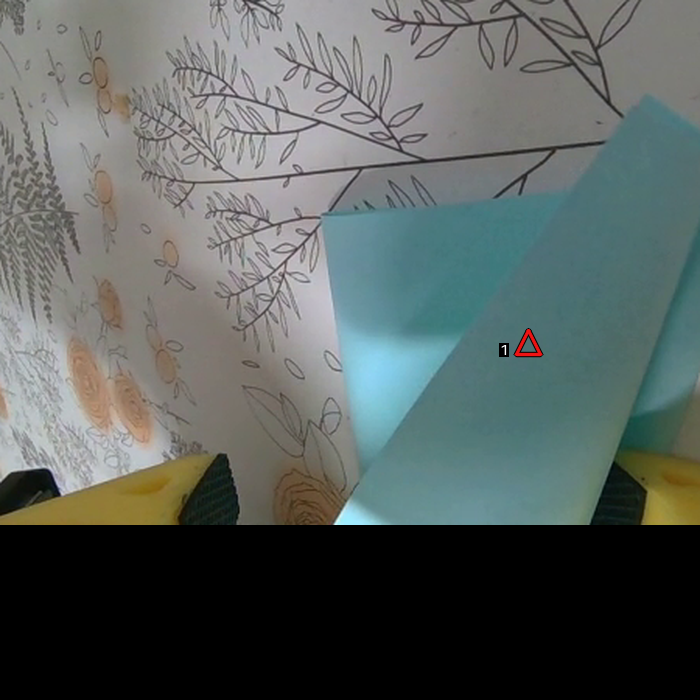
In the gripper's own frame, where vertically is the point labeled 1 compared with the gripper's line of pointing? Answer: You need 0.026 metres up.
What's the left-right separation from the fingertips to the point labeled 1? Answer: That's 0.015 metres to the right.
